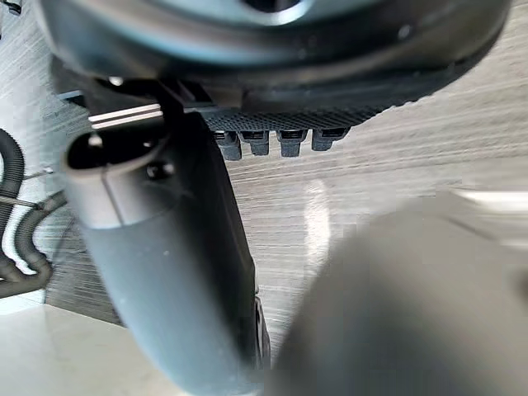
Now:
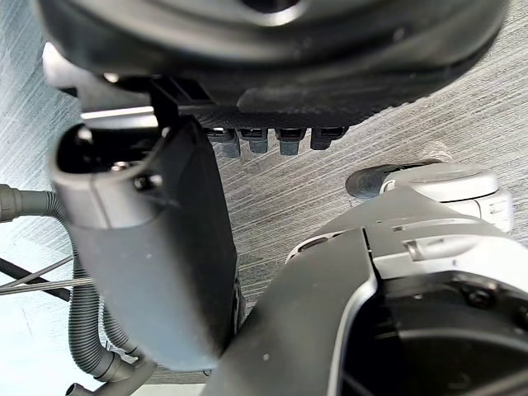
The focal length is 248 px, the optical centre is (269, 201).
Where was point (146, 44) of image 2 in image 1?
on the gripper
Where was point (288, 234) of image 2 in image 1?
hidden
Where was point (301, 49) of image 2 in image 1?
on the gripper
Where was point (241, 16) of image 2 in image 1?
moved
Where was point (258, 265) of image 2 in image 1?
hidden
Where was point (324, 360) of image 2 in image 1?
out of view
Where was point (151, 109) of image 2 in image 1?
moved
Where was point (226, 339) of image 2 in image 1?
on the gripper
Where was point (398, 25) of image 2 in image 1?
on the gripper
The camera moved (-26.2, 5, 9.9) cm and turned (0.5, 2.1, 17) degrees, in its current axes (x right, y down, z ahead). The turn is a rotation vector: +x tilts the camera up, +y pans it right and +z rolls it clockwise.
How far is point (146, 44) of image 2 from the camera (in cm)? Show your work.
Match in image 1: it moves with the camera, so can't triangulate
Estimated depth ≈ 4.0 cm
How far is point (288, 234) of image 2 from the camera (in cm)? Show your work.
Match in image 1: hidden, so can't triangulate
Estimated depth ≈ 70.0 cm
